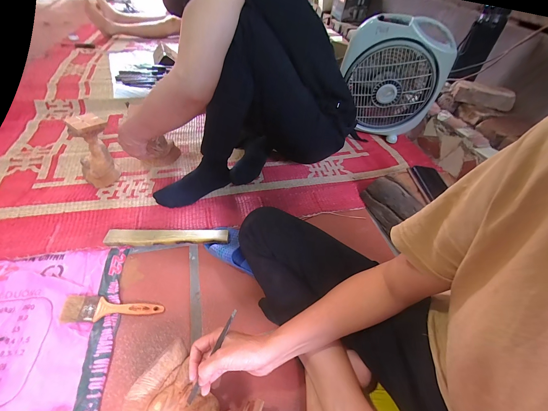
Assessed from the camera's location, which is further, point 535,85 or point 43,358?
point 535,85

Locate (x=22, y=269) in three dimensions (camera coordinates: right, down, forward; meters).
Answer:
(-0.543, 0.137, 0.508)

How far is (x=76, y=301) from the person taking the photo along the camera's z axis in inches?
18.05

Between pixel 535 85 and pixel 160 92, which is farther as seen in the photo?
pixel 535 85

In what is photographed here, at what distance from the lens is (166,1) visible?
570 millimetres

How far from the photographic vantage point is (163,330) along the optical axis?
464 mm

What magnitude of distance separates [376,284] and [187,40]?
0.50 meters

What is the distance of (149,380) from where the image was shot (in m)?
0.33

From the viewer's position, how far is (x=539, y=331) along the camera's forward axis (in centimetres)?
17.6

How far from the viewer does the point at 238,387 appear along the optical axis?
0.41 metres

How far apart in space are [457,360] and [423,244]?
122mm

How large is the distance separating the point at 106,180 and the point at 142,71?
0.77 metres

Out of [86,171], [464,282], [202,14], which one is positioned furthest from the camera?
[86,171]

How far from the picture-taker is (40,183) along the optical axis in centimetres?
66.6

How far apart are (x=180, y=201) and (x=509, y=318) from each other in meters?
0.66

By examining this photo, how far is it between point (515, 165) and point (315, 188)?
1.885 ft

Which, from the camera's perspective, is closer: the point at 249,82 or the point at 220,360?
the point at 220,360

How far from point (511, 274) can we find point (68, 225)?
31.86 inches

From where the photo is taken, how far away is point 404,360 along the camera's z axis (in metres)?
0.36

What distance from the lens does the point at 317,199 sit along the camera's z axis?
0.72 metres

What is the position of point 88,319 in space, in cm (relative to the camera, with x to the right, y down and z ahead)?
(-35.5, 21.8, 45.0)

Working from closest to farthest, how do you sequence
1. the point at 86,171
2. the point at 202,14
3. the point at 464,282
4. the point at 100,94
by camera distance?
the point at 464,282 < the point at 202,14 < the point at 86,171 < the point at 100,94

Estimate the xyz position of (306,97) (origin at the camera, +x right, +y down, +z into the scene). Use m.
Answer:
(0.080, -0.267, 0.583)
